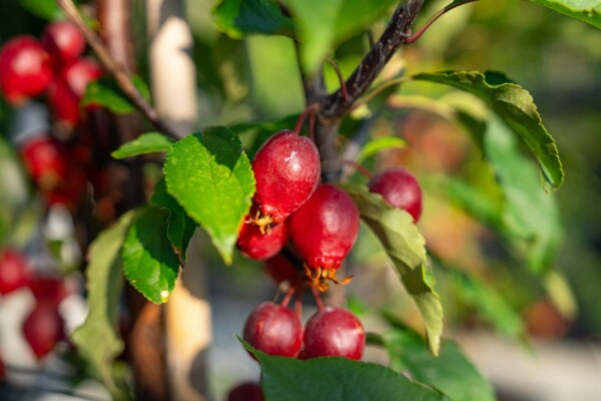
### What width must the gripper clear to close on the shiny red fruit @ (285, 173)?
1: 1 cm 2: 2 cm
2

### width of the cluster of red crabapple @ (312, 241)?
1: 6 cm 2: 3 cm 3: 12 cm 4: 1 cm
1

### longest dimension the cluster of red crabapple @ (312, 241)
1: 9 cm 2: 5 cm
1

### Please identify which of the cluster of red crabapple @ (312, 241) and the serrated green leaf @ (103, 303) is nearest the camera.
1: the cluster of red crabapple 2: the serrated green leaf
1

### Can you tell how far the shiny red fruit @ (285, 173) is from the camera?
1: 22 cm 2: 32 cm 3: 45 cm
2

